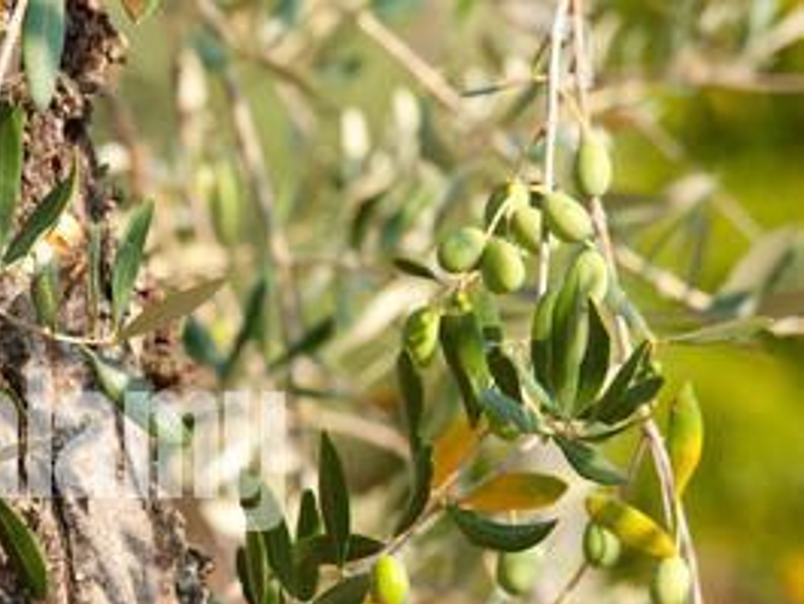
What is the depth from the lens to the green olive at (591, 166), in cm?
150.0
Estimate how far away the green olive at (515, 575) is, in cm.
159.8
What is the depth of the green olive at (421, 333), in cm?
150.7
